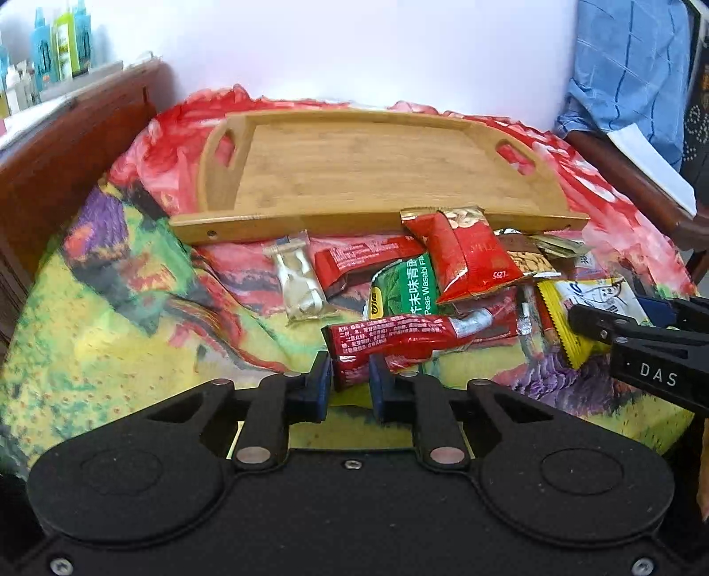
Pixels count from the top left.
farther one between the bedspread at <111, 319> and pixel <131, 39>: pixel <131, 39>
greater camera distance (pixel <98, 381>, pixel <283, 143>): pixel <283, 143>
the crinkled glossy red bar wrapper at <390, 339> distance from the bedspread at <111, 319> (centimeters): 18.9
foreground pick, pixel <152, 225> vs the crinkled glossy red bar wrapper at <390, 339>: crinkled glossy red bar wrapper at <390, 339>
